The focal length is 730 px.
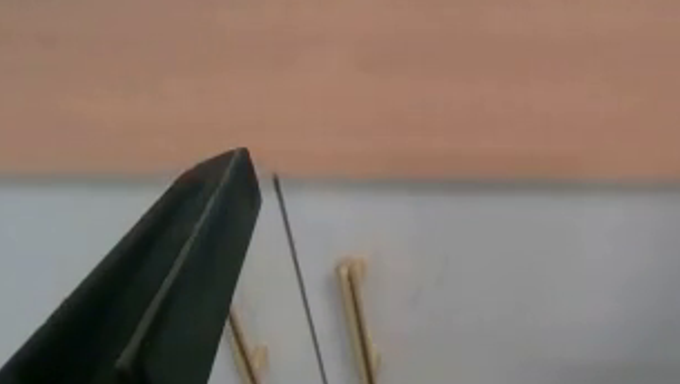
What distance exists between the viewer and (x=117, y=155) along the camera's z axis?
38.8cm

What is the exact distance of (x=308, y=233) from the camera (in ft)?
1.343

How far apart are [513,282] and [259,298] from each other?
6.11 inches

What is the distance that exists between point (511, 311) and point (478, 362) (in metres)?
0.062

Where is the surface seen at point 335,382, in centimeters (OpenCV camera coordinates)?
(-0.2, 13.5, 51.8)

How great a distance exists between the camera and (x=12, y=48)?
49.1cm

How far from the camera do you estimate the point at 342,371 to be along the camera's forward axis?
19.98 inches

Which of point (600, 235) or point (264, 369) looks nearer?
point (600, 235)

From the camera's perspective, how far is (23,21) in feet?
1.714

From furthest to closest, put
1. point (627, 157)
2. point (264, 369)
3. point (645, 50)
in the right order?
point (264, 369) → point (645, 50) → point (627, 157)

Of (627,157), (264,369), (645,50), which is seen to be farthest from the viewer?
(264,369)

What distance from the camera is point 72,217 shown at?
42.2 centimetres

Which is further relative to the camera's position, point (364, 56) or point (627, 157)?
point (364, 56)

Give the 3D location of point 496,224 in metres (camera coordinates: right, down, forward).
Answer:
(0.084, 0.018, 0.382)

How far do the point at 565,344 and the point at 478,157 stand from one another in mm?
174

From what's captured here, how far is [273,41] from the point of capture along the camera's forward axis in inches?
18.33

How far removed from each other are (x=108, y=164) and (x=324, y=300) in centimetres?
14.7

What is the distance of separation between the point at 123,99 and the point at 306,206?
4.78 inches

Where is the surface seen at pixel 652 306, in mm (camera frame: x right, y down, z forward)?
(189, 71, 415)

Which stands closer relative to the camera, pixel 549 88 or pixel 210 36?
pixel 549 88

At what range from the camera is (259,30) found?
0.478m

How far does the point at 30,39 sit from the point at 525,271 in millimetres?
344

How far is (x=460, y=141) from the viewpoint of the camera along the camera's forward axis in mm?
360
